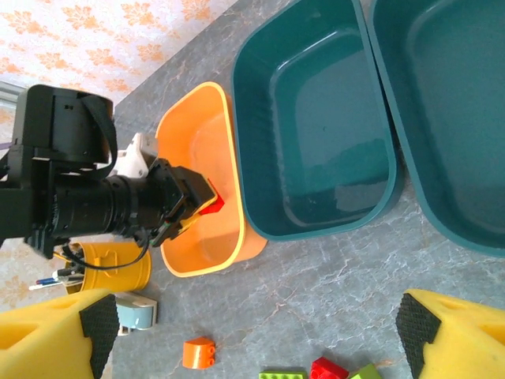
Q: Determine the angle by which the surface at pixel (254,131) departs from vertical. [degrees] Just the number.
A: 6
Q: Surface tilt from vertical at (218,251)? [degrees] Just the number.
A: 88
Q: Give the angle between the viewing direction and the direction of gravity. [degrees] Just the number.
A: 43
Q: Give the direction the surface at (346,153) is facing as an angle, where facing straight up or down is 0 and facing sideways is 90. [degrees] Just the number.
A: 1
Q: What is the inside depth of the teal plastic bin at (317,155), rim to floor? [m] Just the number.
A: 0.065
